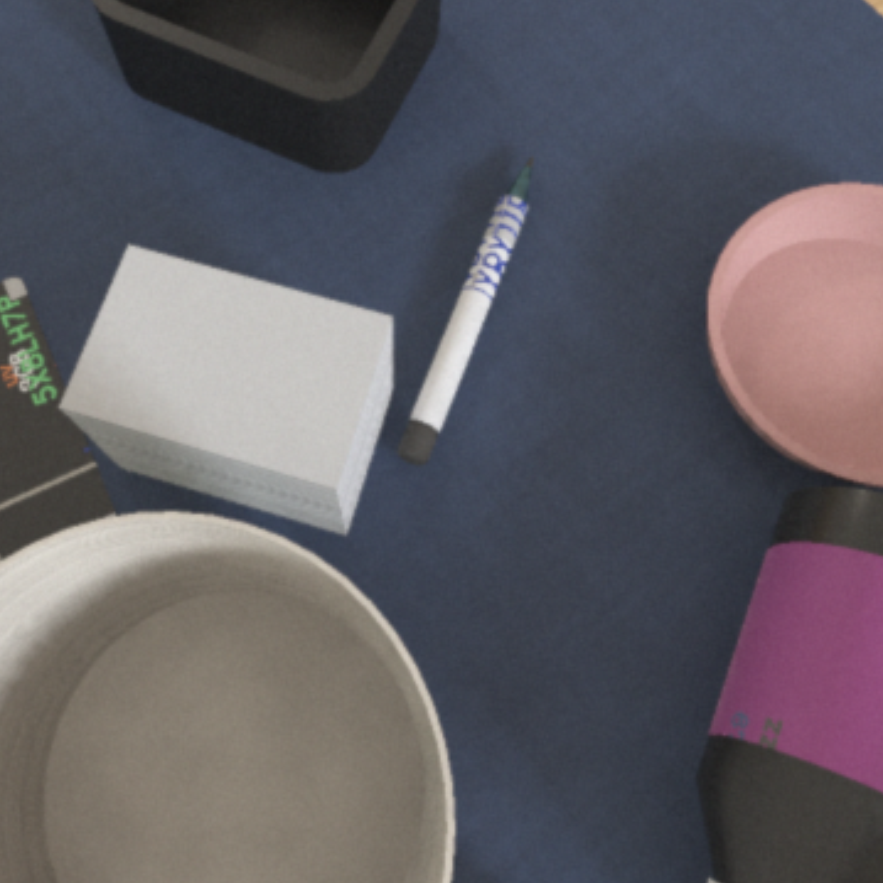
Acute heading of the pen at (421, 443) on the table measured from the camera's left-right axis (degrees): 69 deg
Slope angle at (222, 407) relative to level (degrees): 0 deg
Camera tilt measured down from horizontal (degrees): 73 deg
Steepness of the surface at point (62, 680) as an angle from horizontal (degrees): 90 deg
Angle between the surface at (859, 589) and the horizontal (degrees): 26 deg
